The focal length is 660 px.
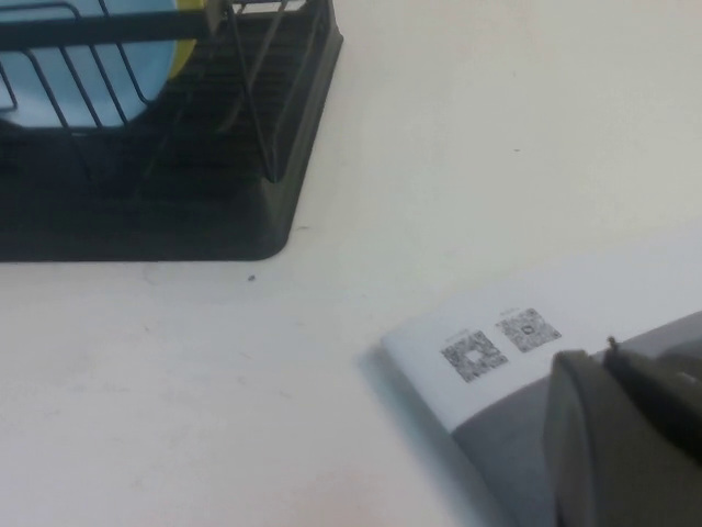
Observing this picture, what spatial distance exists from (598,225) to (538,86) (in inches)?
6.68

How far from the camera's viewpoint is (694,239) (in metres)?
0.33

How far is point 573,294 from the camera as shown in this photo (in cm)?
31.1

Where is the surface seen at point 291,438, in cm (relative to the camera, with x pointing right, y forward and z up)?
(-2.1, 27.4, -6.9)

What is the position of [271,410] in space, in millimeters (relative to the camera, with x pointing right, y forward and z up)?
(-30, 286, -60)

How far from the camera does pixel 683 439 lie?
0.282 feet

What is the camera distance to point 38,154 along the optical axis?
400mm

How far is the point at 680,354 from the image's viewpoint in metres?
0.28

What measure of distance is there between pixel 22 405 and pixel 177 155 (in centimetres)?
15.9

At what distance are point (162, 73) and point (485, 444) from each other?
0.31m

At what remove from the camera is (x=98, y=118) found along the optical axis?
423 millimetres

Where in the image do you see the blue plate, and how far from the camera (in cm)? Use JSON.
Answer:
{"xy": [116, 77], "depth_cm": 43.5}

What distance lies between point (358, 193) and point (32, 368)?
202mm

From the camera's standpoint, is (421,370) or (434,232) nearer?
(421,370)

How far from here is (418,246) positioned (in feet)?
1.18

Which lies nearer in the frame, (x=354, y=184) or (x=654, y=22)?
(x=354, y=184)

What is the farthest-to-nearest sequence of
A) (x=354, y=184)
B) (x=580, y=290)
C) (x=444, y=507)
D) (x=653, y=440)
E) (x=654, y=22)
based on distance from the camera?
(x=654, y=22), (x=354, y=184), (x=580, y=290), (x=444, y=507), (x=653, y=440)

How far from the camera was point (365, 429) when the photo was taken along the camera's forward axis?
27.2 cm
